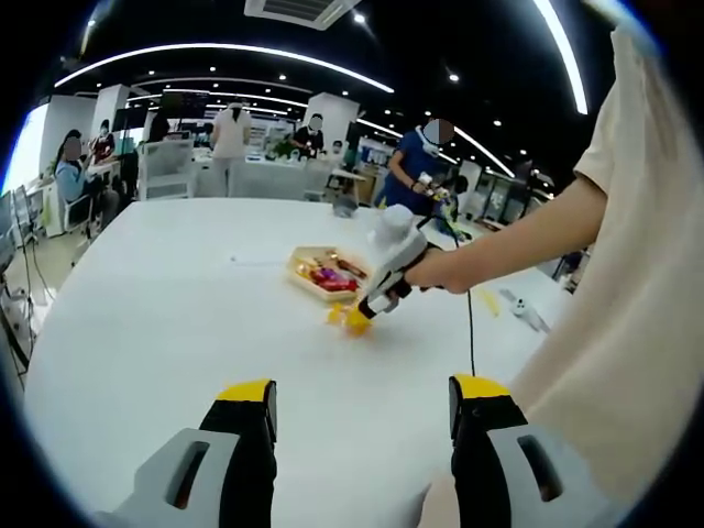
Point (234, 271) has a depth from the camera of forty-six centimetres.
Subtracting the depth of point (383, 307) from that of point (416, 305) gives twenty centimetres.
A string stretched from point (394, 327) to point (383, 307) would measure twelve centimetres.
The depth of point (362, 425) is twenty-five centimetres.
From where the picture was taken, point (271, 233) is about sixty-eight centimetres away.
The segment joining point (416, 305) and point (362, 425) has a length of thirty-three centimetres.
Relative to the camera, point (295, 184) is deeper than point (394, 327) by eighty-two centimetres.
